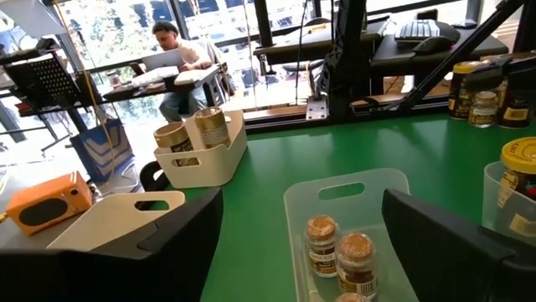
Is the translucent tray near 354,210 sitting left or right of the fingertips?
right
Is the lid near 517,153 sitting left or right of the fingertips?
right
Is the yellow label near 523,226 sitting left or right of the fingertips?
right
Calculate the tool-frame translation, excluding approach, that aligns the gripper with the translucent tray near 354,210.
right by 0.094 metres, down by 0.126 metres
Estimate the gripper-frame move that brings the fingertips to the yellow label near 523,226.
right by 0.232 metres, down by 0.098 metres, forward by 0.122 metres
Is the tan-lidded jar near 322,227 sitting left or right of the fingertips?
right
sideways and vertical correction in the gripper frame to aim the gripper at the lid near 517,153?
right by 0.224 metres, down by 0.032 metres
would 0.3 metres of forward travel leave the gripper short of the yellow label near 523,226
nope
